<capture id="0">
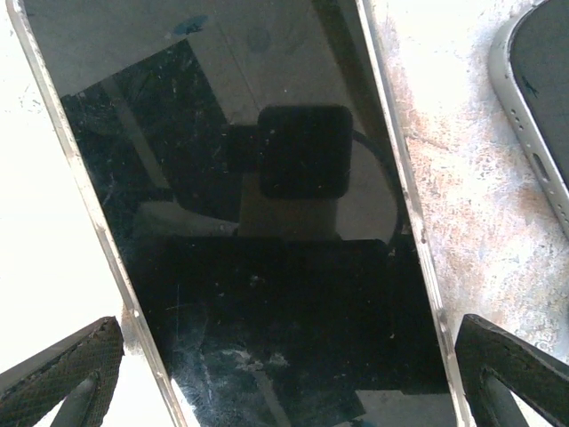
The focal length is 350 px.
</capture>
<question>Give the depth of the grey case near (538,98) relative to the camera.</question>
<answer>8.0 centimetres</answer>
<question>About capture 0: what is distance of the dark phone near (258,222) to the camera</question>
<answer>8.2 centimetres</answer>
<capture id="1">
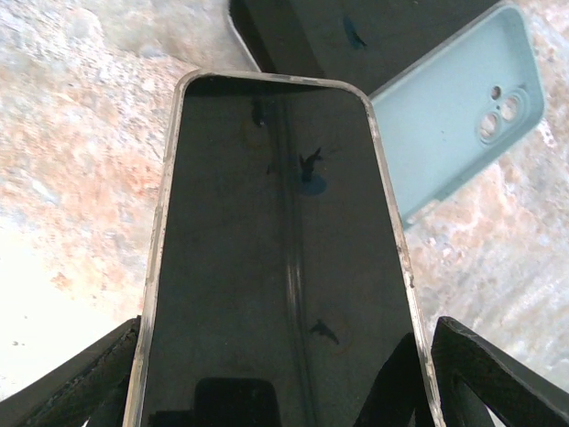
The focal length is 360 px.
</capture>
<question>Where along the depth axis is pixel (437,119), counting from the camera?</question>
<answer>20.0 centimetres</answer>
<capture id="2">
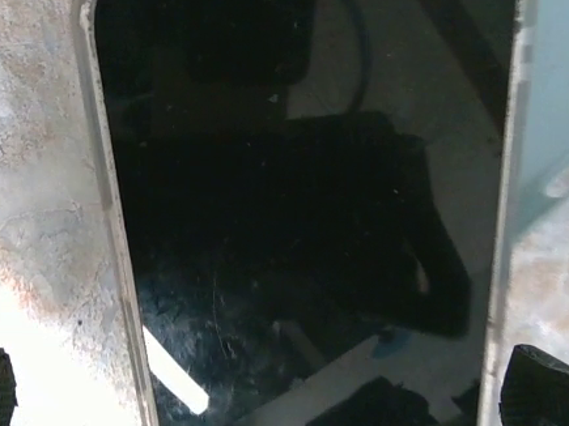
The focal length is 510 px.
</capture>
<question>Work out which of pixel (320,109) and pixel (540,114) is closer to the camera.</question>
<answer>pixel (320,109)</answer>
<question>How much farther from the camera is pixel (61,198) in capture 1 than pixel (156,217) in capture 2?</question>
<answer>6.1 centimetres</answer>
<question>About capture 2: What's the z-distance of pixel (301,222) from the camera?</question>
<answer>9.3 centimetres</answer>
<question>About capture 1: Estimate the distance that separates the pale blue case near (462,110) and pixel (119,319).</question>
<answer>21.4 centimetres</answer>
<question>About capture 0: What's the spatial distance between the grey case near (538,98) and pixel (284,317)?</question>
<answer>7.9 centimetres</answer>
